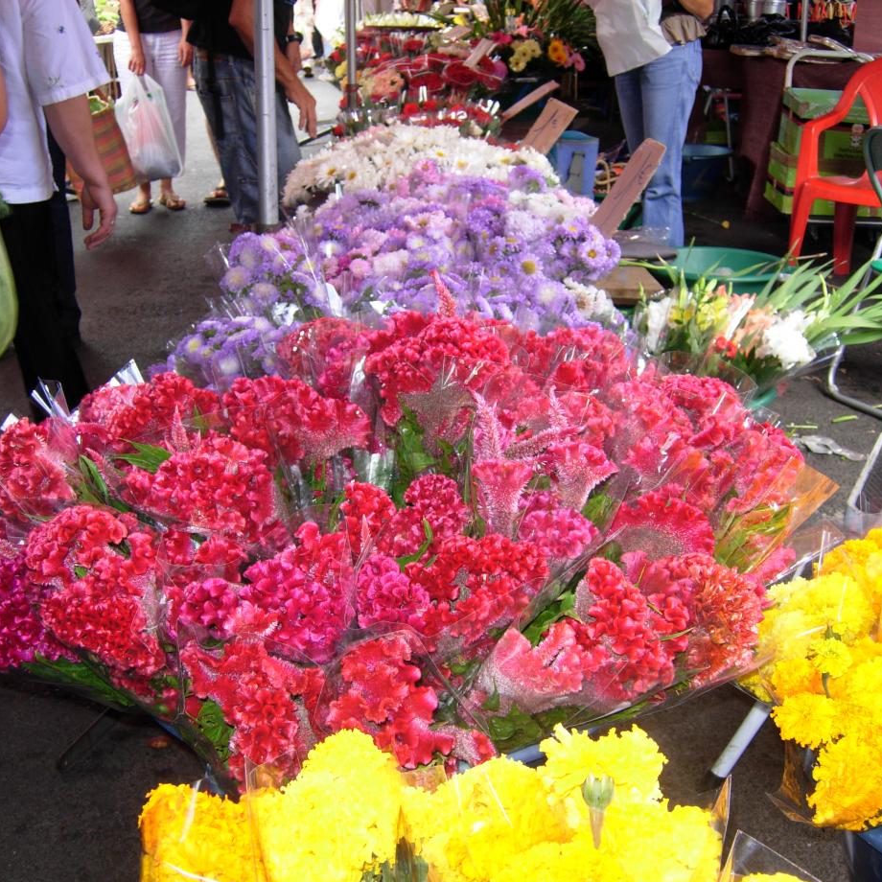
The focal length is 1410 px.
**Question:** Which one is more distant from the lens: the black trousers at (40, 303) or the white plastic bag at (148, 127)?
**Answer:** The white plastic bag

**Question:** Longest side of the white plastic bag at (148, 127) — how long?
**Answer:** 0.37 m

